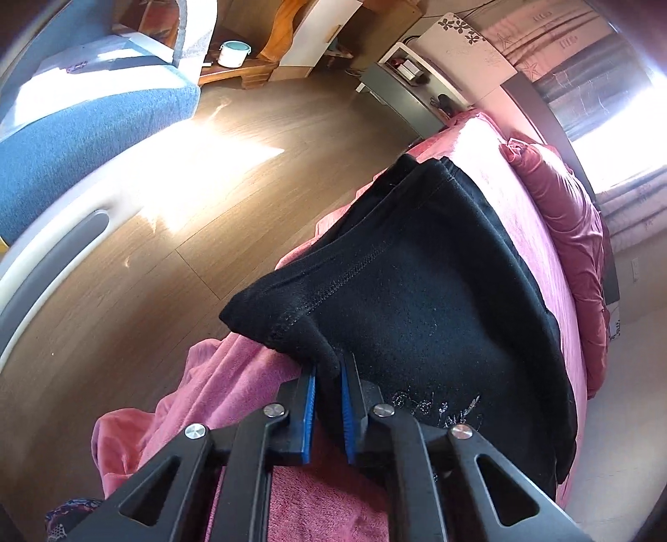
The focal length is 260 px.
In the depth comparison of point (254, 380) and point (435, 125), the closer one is point (254, 380).
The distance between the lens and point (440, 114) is 103.1cm.
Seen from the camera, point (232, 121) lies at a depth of 69.2cm.
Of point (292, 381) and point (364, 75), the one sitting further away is point (364, 75).
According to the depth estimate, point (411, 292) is 16.3cm from the camera.
